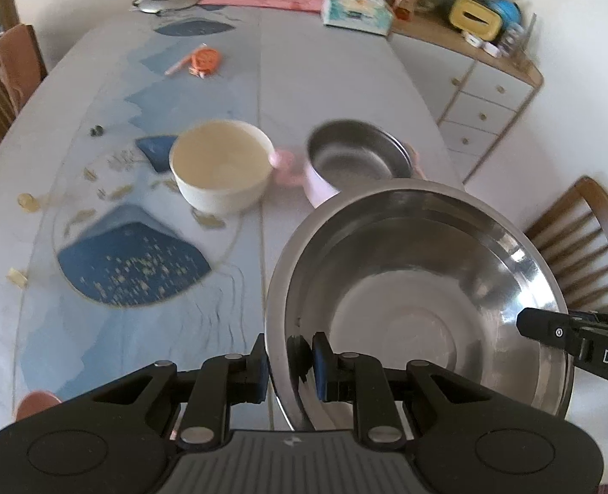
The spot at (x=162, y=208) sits 35 centimetres from the camera.
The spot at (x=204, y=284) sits 32 centimetres from the camera.
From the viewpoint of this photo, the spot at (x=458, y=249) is 19 centimetres away.
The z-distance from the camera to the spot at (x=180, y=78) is 48 centimetres.
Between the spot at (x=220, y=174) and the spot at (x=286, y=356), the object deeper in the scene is the spot at (x=220, y=174).
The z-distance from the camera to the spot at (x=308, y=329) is 16 centimetres.
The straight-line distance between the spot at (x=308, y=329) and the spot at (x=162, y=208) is 27 centimetres.
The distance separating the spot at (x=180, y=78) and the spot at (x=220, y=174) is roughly 25 centimetres.
